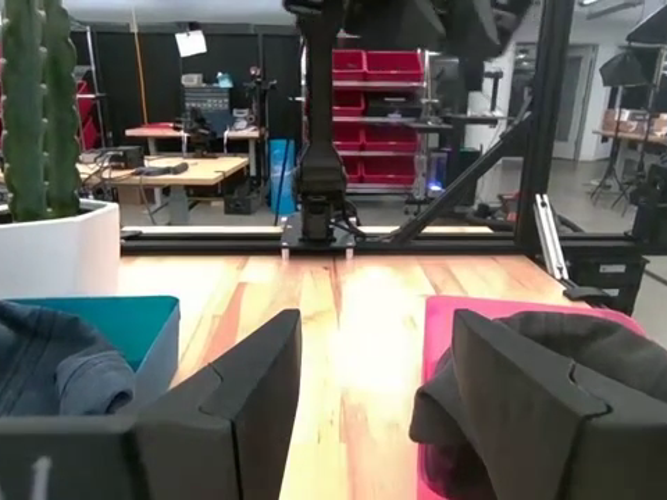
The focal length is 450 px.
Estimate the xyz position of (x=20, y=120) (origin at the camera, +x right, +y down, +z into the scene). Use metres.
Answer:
(-0.299, -0.124, 0.430)

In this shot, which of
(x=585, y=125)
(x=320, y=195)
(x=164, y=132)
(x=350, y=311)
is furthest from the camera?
(x=585, y=125)

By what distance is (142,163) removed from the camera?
2.13 metres

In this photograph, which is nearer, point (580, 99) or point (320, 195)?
point (320, 195)

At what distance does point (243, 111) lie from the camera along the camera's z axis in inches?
143.30

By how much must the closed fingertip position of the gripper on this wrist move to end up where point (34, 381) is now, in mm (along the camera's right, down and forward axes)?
(-207, 66, 183)

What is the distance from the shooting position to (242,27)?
3573 millimetres

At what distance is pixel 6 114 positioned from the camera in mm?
428

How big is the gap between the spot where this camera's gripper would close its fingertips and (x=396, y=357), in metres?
0.39

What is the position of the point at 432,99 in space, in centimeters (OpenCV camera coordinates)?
(79.6, -120.5, 359.4)

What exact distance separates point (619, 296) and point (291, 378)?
91.9 centimetres

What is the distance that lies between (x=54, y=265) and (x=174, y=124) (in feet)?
11.32

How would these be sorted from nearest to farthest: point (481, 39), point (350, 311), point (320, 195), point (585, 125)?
point (481, 39), point (350, 311), point (320, 195), point (585, 125)

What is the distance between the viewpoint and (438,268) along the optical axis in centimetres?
74.5

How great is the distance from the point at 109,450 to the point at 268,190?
3622 millimetres

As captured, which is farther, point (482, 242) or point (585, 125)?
point (585, 125)

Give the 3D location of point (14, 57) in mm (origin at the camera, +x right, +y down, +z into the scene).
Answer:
(-294, -177, 415)

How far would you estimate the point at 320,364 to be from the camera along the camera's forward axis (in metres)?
0.46

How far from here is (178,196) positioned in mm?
2329

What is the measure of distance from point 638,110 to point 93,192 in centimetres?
412.9

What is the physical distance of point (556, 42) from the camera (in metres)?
0.69

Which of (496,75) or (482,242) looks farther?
(496,75)

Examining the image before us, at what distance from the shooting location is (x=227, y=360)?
78 millimetres

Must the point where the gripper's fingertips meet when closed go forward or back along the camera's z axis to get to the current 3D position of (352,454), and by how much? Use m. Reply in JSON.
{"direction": "forward", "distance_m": 0.232}

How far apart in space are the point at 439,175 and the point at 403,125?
501 millimetres

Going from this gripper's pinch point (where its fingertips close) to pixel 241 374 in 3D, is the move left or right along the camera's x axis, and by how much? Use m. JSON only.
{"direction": "left", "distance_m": 0.026}

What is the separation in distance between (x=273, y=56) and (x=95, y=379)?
3.69 metres
